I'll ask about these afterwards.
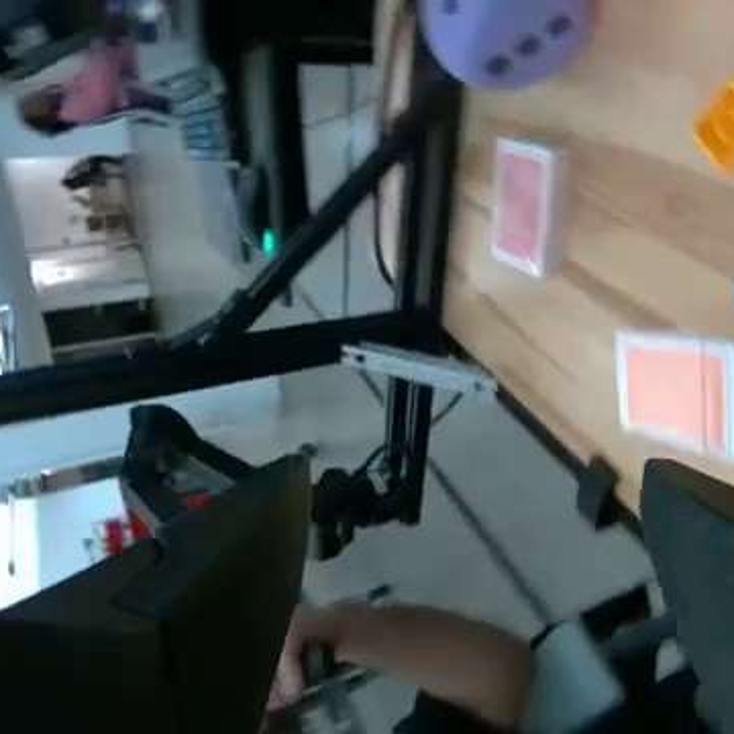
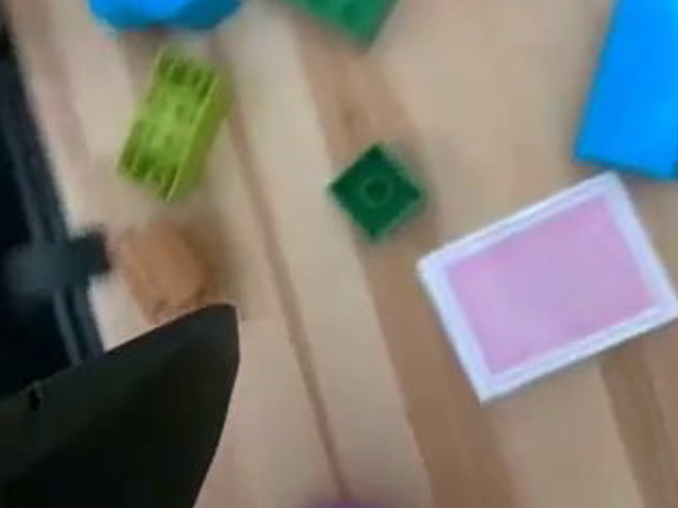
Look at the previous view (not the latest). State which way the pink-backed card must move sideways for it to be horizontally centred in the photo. left
